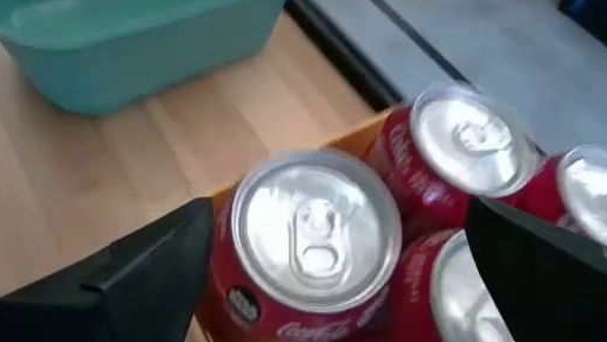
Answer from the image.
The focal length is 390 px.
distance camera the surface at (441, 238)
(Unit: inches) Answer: about 5.3 in
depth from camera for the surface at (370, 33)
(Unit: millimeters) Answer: about 1715 mm
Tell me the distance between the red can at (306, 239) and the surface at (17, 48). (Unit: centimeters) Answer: about 19.0 cm
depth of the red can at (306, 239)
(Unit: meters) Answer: about 0.121 m
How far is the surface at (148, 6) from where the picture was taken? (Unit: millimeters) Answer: about 322 mm
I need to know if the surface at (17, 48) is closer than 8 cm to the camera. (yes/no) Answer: no
